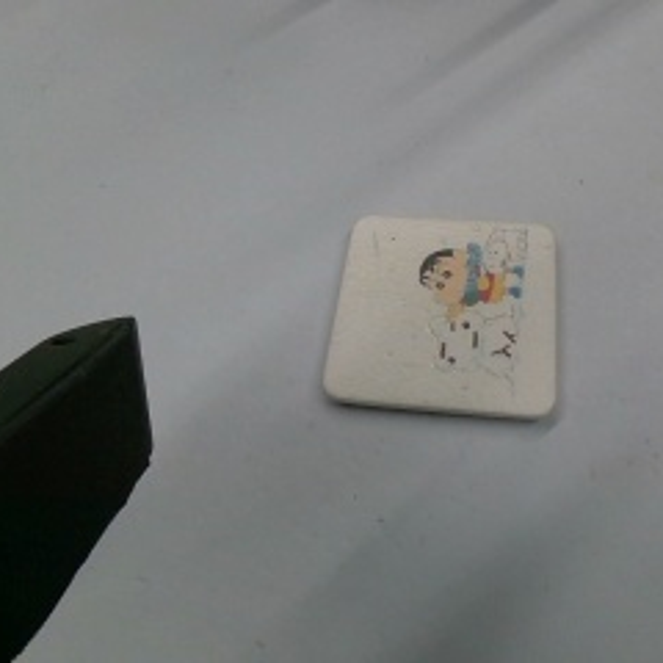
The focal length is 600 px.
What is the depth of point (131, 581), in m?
0.140
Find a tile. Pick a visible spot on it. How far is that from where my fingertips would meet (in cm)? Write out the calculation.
Where the fingertips would meet: at (446, 371), depth ≈ 11.4 cm
Tile: at (446, 319), depth ≈ 16.4 cm
Forward = object depth - fingertip depth = 16.4 - 11.4 = 5.0 cm
Right of the fingertips ≈ 0.4 cm
Down from the fingertips ≈ -1.1 cm
Distance = √(forward² + right² + down²) = √(5.0² + 0.4² + (-1.1)²) = 5.1 cm
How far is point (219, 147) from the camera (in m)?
0.202
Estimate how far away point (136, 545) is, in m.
0.144
